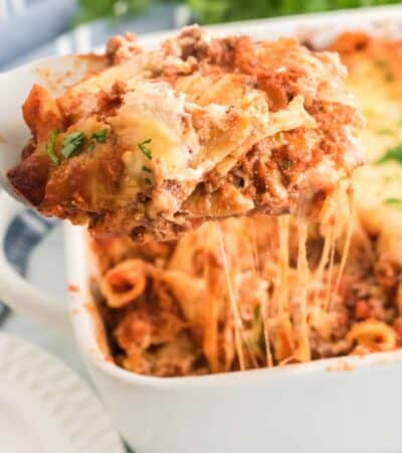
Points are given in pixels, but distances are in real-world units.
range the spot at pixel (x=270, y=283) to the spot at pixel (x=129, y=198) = 6 in
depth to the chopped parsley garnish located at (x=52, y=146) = 16 in
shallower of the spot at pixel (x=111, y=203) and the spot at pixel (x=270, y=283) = the spot at pixel (x=111, y=203)
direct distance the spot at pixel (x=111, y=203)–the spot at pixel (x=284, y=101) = 3 in
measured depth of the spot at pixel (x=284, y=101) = 16 in
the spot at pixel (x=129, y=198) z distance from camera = 15 in
